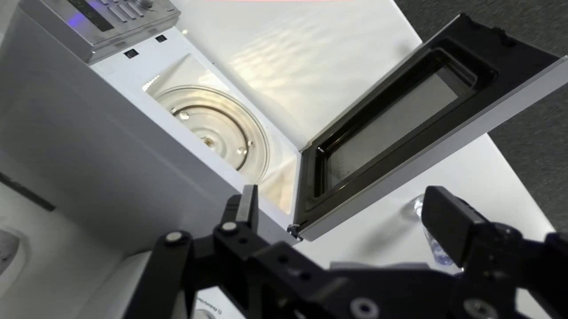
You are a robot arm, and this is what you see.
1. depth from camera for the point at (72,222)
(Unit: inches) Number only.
19.4
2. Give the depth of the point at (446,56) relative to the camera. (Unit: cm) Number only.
43.2
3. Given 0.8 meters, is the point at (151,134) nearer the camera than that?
yes
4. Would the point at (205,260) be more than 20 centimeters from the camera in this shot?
no
